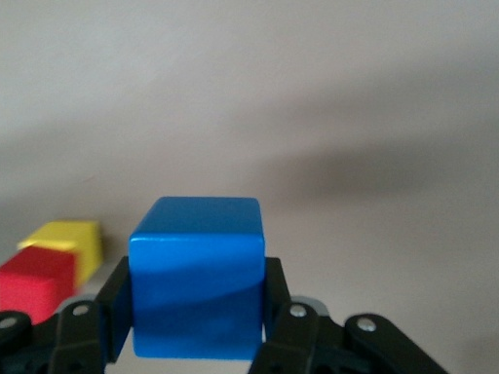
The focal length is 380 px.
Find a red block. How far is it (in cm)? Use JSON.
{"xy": [35, 280], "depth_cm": 28.5}
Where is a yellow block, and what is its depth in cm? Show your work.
Location: (79, 238)
Edges: (44, 226), (101, 263)
Span in the image = sqrt((101 - 44)^2 + (263 - 226)^2) = 68 px
True span ≈ 6.7 cm
Distance = focal length * true span / span in the image = 380 * 6.7 / 68 = 37.4 cm
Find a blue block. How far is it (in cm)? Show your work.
Location: (196, 246)
Edges: (130, 277), (263, 278)
Span in the image = sqrt((263 - 130)^2 + (278 - 277)^2) = 133 px
True span ≈ 4.8 cm
Distance = focal length * true span / span in the image = 380 * 4.8 / 133 = 13.7 cm
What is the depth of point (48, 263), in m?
0.309
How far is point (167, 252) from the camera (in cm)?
13.3
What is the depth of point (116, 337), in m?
0.125
